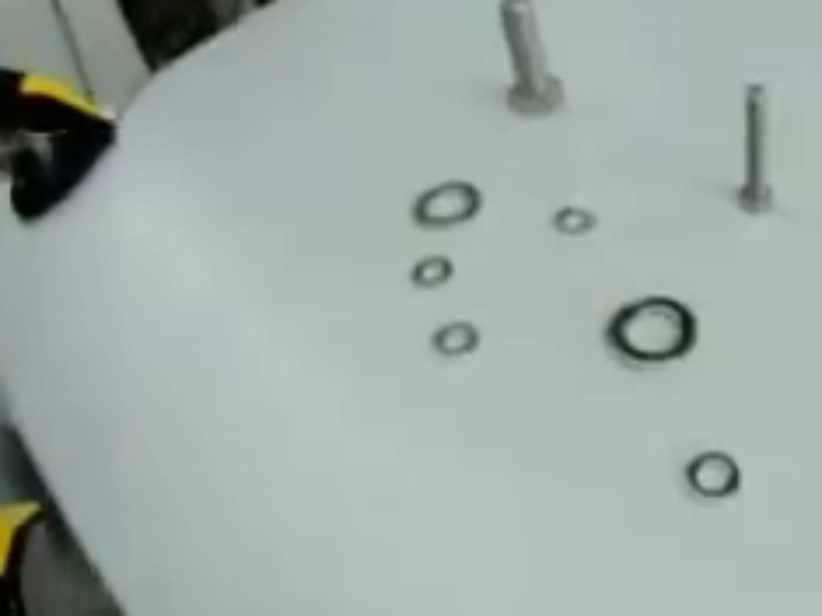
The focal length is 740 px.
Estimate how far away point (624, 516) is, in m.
0.223
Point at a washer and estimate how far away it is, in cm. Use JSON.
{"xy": [655, 330], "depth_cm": 28.1}
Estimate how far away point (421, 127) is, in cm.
44.7
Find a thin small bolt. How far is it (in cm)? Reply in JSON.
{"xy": [536, 92], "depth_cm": 41.7}
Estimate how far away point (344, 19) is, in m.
0.625
